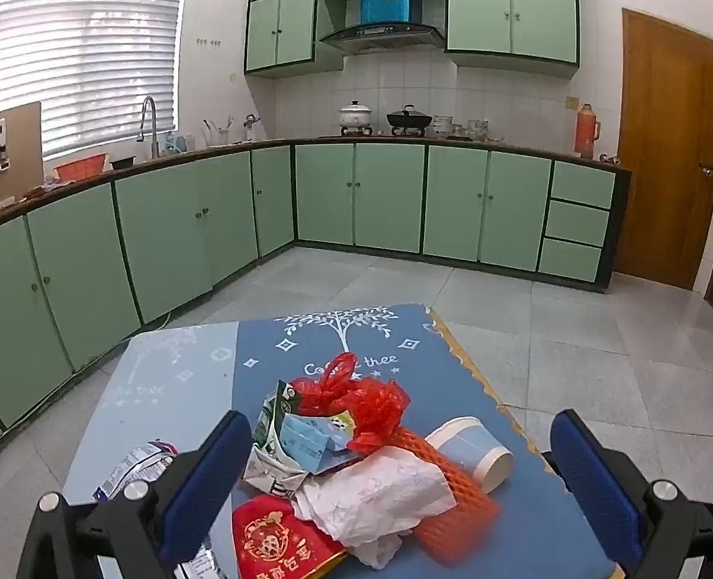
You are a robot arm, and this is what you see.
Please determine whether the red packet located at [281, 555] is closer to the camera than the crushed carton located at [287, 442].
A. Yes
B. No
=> A.
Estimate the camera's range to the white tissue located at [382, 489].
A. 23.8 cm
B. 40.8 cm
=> A.
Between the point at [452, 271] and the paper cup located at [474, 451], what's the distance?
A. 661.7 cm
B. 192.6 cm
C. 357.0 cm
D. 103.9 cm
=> B.
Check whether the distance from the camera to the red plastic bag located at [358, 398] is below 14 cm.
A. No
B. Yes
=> A.
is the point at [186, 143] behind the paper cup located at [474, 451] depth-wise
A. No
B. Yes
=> B.
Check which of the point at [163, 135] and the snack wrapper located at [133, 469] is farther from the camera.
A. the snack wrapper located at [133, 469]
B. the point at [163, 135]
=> B.
